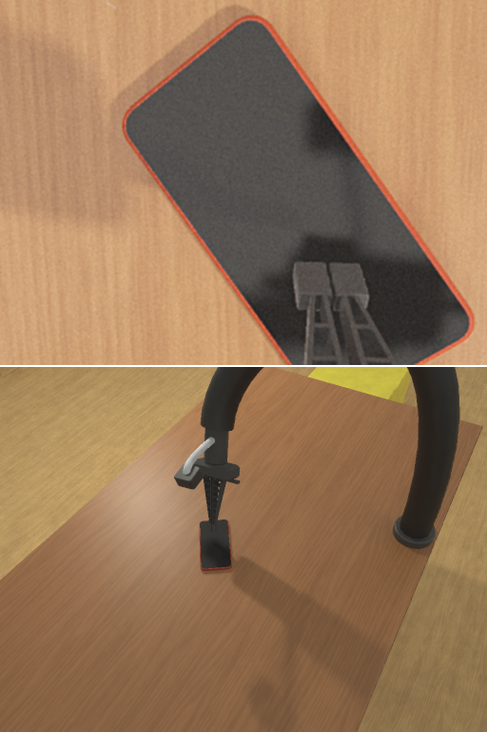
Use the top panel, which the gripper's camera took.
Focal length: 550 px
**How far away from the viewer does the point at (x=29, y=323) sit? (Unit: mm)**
~233 millimetres

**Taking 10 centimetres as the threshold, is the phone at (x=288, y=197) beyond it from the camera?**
yes

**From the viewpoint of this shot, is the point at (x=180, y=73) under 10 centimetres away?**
no

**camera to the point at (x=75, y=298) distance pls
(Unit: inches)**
~9.0 inches

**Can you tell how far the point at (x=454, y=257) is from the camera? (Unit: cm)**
~20.3 centimetres

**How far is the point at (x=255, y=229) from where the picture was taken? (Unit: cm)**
~20.5 centimetres

